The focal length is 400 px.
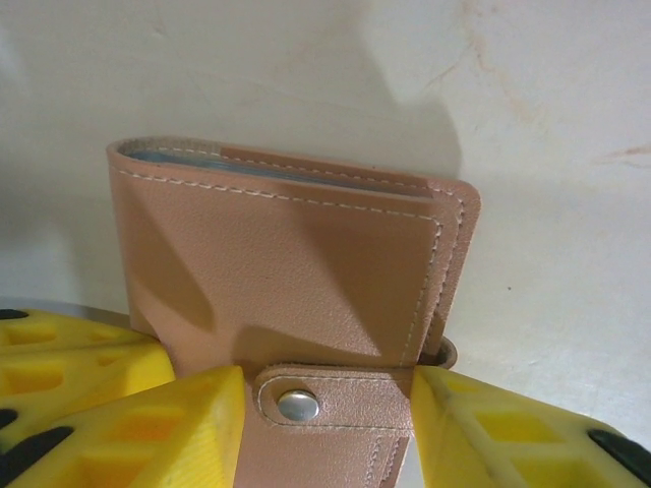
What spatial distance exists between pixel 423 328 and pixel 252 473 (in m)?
0.07

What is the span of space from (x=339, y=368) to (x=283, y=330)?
1.6cm

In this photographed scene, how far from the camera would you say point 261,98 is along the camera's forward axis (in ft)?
0.28

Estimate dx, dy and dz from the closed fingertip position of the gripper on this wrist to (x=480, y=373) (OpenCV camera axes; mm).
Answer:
(41, 2, 14)

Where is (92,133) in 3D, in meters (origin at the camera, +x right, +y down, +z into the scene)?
(-0.055, -0.026, 0.094)

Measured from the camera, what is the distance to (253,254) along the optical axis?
0.08 m

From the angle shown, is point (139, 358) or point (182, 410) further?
point (139, 358)

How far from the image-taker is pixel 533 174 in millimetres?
84

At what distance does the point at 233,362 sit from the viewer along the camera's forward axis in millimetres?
96

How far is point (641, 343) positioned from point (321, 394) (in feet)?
0.26

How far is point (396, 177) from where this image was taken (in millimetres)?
85

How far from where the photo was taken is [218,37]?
0.08m

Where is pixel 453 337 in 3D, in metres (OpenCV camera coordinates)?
(0.034, 0.024, 0.104)

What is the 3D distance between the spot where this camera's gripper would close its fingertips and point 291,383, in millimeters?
9

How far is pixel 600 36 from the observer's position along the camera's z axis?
2.81 inches

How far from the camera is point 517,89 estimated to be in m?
0.08

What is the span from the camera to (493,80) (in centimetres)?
7.7

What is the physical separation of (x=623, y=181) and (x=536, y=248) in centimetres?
2.1

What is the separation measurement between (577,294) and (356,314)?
54 millimetres

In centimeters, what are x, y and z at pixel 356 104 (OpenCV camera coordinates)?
(0.7, -2.9, 8.3)

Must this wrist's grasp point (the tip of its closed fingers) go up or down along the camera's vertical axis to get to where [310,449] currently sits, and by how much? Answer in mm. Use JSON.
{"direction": "down", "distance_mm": 22}

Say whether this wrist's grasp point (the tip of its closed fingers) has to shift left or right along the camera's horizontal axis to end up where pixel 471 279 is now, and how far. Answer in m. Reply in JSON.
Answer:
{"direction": "right", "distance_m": 0.034}

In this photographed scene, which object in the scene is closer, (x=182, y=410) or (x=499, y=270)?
(x=182, y=410)

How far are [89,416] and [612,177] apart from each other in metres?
0.11
